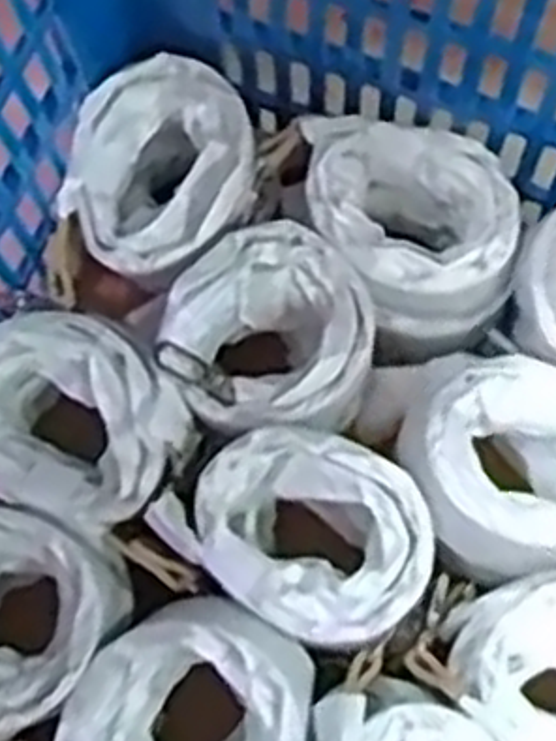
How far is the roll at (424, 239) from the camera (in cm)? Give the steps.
Edge pixels: (409, 125), (409, 362)
Actual span ≈ 11.6 cm
Span in pixels = 362 - 125 = 237 px
Focal length ≈ 1270 px
Depth = focal length * actual span / span in pixels = 1270 * 11.6 / 237 = 62.2 cm
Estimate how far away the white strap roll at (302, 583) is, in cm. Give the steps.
Edge pixels: (195, 534), (434, 534)
Actual span ≈ 11.1 cm
Span in pixels = 434 - 195 = 239 px
Depth = focal length * actual span / span in pixels = 1270 * 11.1 / 239 = 59.0 cm
